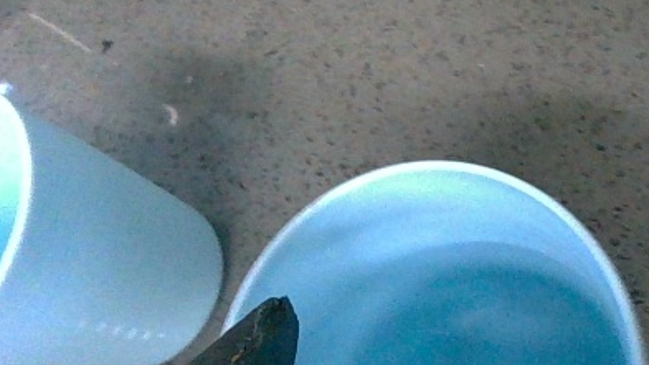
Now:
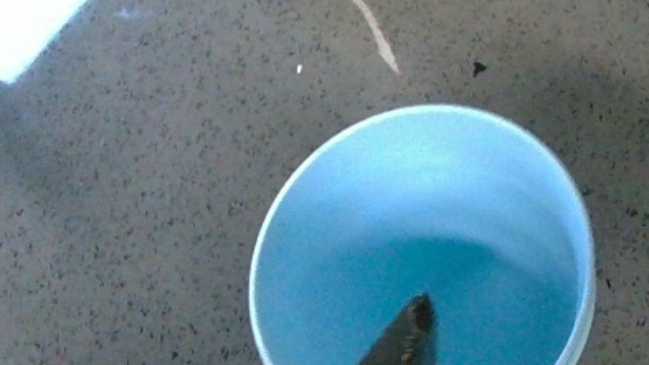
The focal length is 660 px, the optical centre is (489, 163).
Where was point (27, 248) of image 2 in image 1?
out of view
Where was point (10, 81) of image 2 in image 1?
out of view
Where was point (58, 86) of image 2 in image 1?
out of view
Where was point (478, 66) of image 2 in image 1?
[107, 44]
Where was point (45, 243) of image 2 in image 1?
out of view
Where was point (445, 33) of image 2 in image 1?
[74, 27]
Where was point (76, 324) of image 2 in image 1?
out of view
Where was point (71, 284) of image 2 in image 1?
out of view
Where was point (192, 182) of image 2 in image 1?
out of view
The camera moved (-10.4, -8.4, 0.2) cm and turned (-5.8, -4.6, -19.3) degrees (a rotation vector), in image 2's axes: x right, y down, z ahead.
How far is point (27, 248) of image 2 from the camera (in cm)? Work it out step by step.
Match in image 1: out of view, so can't triangulate
Estimated depth: about 29.6 cm
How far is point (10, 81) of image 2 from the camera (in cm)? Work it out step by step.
Match in image 1: out of view, so can't triangulate
Estimated depth: about 33.3 cm
